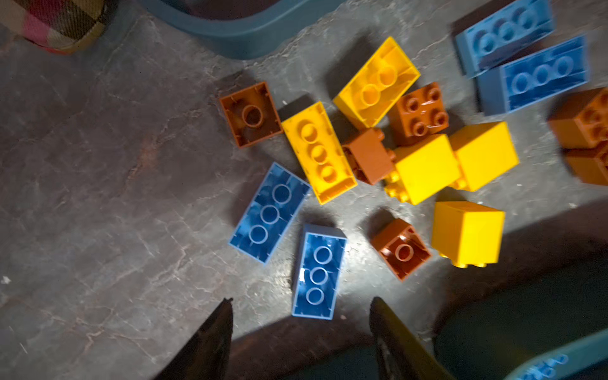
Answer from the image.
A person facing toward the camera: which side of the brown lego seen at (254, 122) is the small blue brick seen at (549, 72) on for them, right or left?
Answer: left
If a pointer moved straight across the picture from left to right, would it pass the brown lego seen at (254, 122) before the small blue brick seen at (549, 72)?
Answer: yes
